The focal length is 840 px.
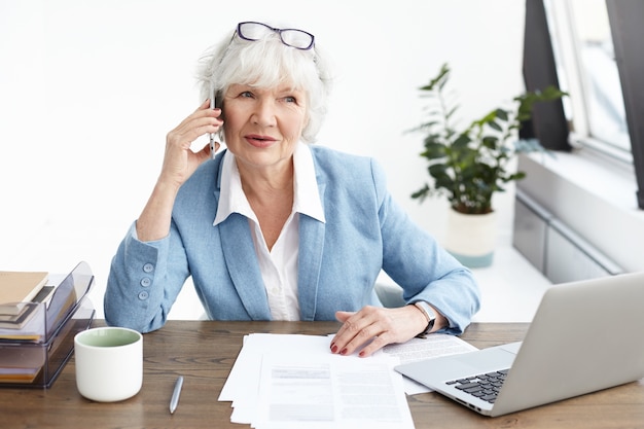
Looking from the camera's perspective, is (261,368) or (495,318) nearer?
(261,368)

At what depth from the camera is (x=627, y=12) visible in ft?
11.5

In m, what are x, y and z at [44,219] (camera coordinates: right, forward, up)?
(-1.68, 5.07, -0.03)

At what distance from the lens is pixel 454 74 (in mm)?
4992

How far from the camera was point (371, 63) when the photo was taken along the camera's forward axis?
5004 mm

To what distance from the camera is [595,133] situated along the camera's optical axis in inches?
196

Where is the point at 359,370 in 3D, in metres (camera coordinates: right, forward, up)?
(0.07, 1.54, -0.29)

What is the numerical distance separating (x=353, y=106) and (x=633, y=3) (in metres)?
1.96

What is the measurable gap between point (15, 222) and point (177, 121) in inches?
44.4

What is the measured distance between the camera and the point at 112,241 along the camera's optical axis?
496 cm

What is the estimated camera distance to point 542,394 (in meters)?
1.39

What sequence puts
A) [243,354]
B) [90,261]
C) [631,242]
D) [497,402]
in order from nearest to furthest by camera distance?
[497,402], [243,354], [631,242], [90,261]

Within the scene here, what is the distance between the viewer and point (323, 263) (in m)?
1.98

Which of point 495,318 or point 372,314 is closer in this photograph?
point 372,314

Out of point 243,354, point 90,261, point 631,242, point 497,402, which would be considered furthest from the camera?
point 90,261

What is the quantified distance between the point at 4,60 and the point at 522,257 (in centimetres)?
306

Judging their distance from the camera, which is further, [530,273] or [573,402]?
[530,273]

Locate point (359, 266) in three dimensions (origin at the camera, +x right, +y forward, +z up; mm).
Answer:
(89, 2000, -125)

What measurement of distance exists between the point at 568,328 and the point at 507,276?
10.7 ft

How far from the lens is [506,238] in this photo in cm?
519

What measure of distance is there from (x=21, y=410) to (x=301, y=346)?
0.53 meters

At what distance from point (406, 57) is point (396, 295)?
9.90 feet

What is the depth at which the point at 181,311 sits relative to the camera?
13.0 feet
